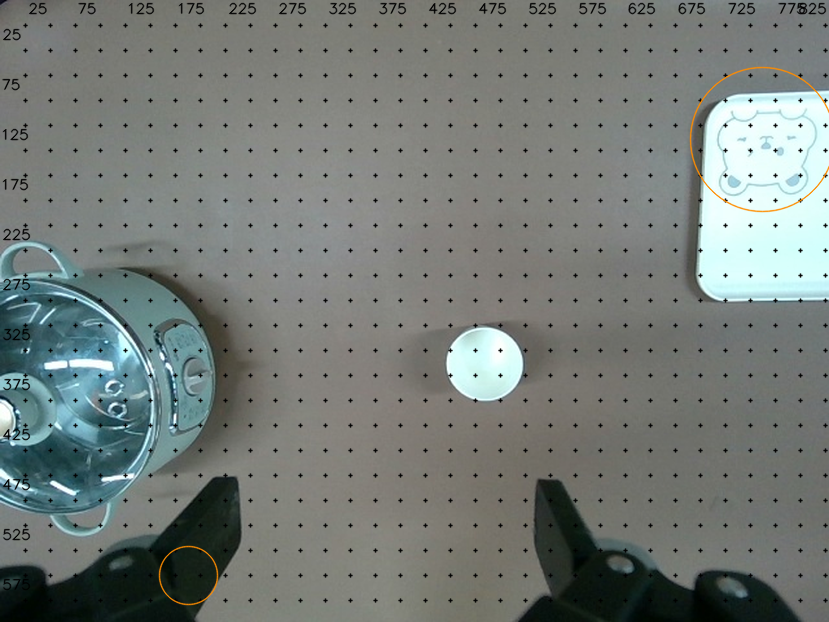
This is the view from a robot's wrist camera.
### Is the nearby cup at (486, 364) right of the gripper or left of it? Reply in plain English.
Right, judging by the image.

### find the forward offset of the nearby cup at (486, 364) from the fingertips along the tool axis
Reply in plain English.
Approx. 41 cm.

